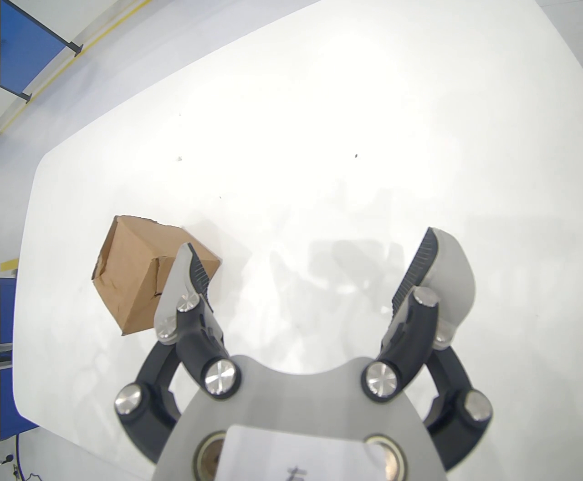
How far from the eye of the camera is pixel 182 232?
27.0 centimetres

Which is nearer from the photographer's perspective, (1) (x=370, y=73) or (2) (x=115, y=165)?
(1) (x=370, y=73)

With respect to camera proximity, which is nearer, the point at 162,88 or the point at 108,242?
the point at 108,242

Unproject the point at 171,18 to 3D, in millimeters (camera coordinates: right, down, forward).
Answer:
(-1162, -1895, 1737)

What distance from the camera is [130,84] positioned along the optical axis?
5.629 ft

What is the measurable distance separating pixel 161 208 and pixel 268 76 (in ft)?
0.781

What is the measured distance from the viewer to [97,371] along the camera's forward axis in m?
0.288

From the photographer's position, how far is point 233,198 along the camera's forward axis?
268 mm

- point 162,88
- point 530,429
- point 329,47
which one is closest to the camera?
point 530,429

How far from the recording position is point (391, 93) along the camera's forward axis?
0.228 m

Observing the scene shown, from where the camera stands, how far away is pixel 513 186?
0.179 meters

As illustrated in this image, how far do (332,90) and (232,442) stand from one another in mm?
301

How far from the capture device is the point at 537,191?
0.173 meters

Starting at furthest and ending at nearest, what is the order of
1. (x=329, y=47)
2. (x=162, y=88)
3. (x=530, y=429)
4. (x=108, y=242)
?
(x=162, y=88), (x=329, y=47), (x=108, y=242), (x=530, y=429)

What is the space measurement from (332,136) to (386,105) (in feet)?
0.204

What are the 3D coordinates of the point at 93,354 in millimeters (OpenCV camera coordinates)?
(-316, 183, 297)

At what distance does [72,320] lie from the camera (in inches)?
13.03

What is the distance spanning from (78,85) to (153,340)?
3.488 metres

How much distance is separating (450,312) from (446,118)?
0.207 m

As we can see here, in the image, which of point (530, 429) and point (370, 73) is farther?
point (370, 73)

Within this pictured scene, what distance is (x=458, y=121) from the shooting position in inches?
7.96

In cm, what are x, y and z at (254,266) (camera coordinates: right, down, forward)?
(-5.0, 3.7, 24.0)

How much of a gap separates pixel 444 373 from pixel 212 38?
2.160m
